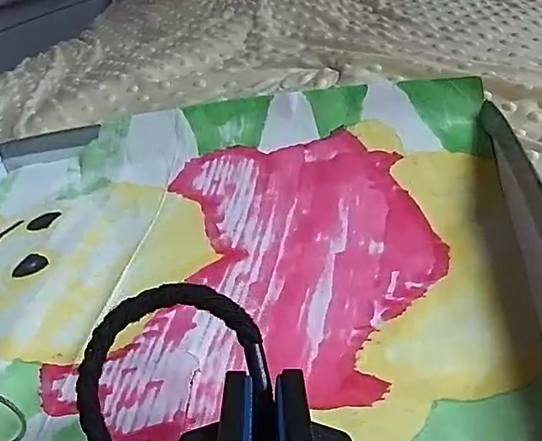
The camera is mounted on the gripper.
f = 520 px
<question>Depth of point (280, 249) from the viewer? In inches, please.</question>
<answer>Its depth is about 9.4 inches.</answer>
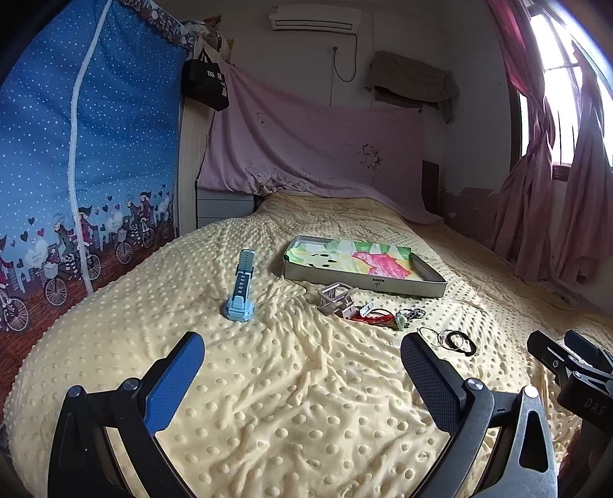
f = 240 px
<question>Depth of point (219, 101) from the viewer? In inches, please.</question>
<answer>Its depth is about 44.6 inches.</answer>
